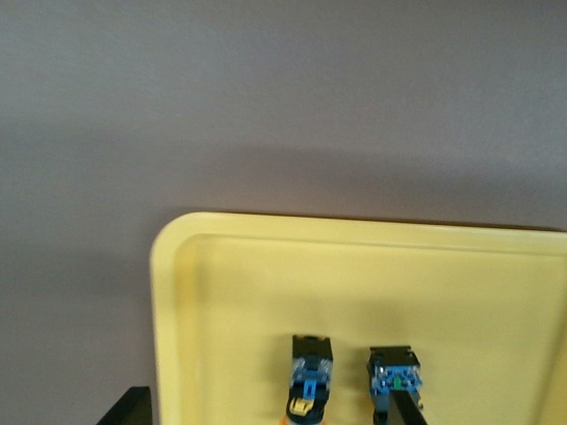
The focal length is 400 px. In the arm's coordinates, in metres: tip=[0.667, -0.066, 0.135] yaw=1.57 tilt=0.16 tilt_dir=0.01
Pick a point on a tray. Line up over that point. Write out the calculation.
Tray: pixel (513, 317)
Going straight down, the gripper lands at: (283, 281)
Error right in the picture ≈ 0.175 m
Error up in the picture ≈ -0.032 m
Picture right, in the arm's axes = (cos(yaw), sin(yaw)) = (cos(1.57), sin(1.57)) = (0.001, 1.000)
Picture up, in the arm's axes = (-sin(yaw), cos(yaw)) = (-1.000, 0.001)
Move = error right × picture right + error up × picture up = 0.175 × (0.001, 1.000) + (-0.032) × (-1.000, 0.001) = (0.032, 0.175) m
Target = tip + move = (0.667, -0.066) + (0.032, 0.175) = (0.699, 0.109) m
Length of the move = √(0.032² + 0.175²) = 0.178 m
Lined up already (within 0.02 m)? 0.178 ≥ 0.02, so no
